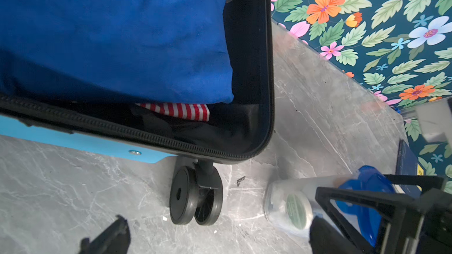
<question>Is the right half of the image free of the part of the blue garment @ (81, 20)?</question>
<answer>yes</answer>
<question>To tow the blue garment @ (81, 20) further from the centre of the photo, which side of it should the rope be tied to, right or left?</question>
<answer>left</answer>
